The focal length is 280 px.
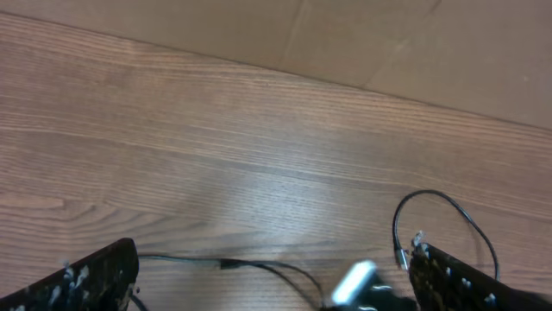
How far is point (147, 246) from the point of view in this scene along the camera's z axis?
366 millimetres

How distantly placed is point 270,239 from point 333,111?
227 millimetres

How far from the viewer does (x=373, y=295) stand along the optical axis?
0.40 m

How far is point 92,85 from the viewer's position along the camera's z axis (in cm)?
40.7

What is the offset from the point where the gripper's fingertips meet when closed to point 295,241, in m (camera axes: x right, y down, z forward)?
(0.027, 0.088, 0.305)

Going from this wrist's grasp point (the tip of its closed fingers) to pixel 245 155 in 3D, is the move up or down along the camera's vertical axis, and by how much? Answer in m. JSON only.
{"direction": "up", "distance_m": 0.036}

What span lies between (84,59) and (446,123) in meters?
0.60

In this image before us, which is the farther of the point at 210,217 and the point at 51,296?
the point at 210,217

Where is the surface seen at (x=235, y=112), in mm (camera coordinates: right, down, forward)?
(-65, -67, 433)

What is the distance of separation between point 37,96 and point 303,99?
38.6 cm

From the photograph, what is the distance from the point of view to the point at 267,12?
34.8 centimetres

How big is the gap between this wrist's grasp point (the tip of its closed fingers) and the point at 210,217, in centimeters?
31.2

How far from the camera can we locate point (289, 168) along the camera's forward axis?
0.42 m

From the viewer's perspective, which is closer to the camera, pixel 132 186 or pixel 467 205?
pixel 132 186

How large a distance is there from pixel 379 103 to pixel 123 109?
1.333 ft

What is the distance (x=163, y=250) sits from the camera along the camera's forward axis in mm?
369

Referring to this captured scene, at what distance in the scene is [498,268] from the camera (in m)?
0.44

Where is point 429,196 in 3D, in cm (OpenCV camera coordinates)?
(24.6, 6.5, 45.2)

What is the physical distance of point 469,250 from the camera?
0.44 m

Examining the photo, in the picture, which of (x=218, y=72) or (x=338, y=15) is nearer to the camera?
(x=338, y=15)

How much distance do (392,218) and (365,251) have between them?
6.9cm

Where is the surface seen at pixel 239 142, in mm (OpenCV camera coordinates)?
(-57, -20, 423)

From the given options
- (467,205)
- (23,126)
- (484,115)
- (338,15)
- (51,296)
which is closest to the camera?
(51,296)

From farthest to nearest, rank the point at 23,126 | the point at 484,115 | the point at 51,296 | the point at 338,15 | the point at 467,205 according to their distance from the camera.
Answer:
the point at 484,115
the point at 467,205
the point at 23,126
the point at 338,15
the point at 51,296

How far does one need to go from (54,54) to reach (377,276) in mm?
574

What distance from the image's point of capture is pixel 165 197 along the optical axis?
0.39 m

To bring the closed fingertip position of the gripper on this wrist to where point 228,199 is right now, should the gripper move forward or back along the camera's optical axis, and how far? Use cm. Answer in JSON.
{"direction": "forward", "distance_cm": 30.4}
